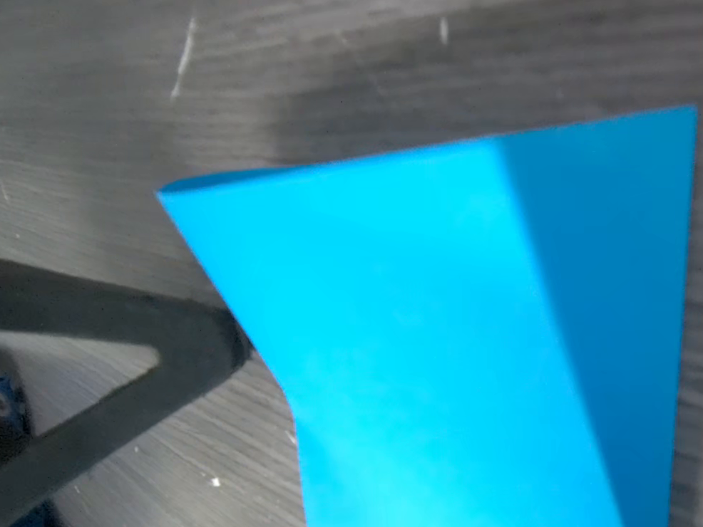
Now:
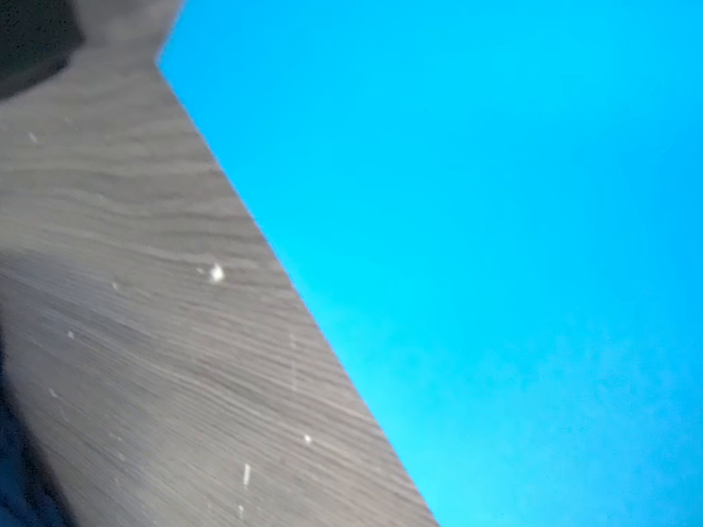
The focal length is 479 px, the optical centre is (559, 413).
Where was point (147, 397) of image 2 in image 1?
[159, 525]
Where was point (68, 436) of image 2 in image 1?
[88, 522]
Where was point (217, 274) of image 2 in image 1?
[215, 476]
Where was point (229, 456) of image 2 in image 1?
out of view
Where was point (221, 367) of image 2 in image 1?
out of view
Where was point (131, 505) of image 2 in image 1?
out of view
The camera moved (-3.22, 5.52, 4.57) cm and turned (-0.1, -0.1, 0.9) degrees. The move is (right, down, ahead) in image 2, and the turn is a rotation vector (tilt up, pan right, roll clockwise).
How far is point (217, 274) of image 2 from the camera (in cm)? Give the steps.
In image 1: (215, 476)
Lens distortion: small, but non-square pixels can throw off triangulation
Depth ≈ 12.1 cm
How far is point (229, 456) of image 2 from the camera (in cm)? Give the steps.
In image 1: out of view, so can't triangulate
Depth ≈ 14.7 cm
